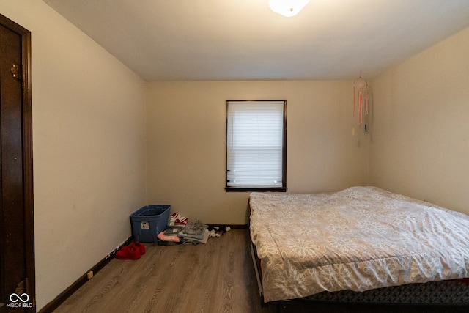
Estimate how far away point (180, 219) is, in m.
2.984
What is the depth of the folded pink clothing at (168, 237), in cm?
255.7
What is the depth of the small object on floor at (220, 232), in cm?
294.7
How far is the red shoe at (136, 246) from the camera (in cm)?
235.5
